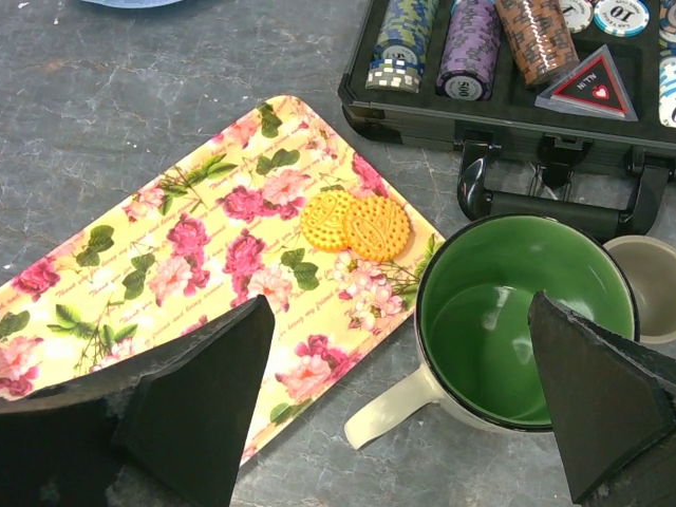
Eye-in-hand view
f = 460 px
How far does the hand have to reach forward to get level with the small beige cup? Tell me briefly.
Roughly 8.3 centimetres ahead of the tips.
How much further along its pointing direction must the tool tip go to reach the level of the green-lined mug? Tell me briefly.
The green-lined mug: 8.7 centimetres.
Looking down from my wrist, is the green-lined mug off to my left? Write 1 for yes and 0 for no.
0
